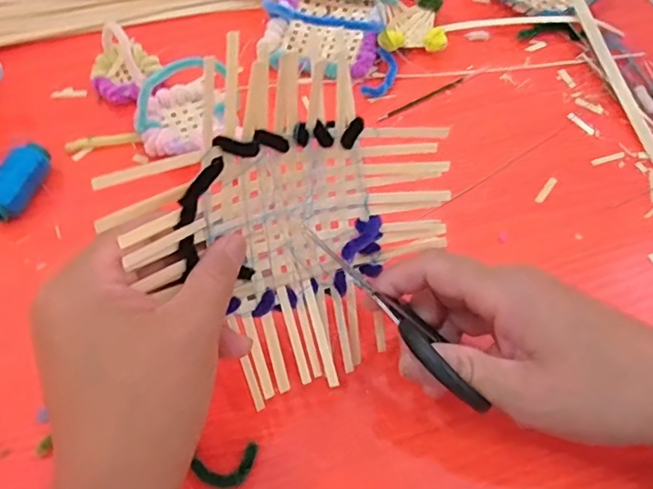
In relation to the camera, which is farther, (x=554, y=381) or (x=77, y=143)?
(x=77, y=143)

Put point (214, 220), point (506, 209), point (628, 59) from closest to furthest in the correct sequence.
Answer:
point (214, 220) < point (506, 209) < point (628, 59)

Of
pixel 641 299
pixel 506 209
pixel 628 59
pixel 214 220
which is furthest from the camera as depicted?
pixel 628 59

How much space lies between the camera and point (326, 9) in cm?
47.5

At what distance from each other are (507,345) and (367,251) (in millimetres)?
86

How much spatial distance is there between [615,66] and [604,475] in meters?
0.293

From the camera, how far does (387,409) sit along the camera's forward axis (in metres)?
0.314

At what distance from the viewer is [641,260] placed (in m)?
0.360

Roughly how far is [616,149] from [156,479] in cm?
36.9

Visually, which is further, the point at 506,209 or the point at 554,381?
the point at 506,209

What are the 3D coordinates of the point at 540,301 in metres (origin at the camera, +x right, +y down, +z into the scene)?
(0.091, 0.024, 0.242)

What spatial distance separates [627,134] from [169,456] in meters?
0.376

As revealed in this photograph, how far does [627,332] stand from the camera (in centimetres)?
23.7

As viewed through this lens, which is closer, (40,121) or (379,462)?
(379,462)

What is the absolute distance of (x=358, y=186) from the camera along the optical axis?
28.5cm

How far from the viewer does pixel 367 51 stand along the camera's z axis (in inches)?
17.17

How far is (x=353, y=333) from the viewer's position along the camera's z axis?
0.999ft

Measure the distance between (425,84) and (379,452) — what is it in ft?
0.894

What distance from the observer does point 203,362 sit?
22.1cm

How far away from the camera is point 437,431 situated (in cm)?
31.0

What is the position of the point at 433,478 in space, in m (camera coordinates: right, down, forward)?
(0.056, 0.122, 0.299)

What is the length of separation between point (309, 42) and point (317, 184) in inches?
8.65

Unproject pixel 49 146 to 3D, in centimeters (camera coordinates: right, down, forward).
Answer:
(-20.1, -7.2, 40.4)
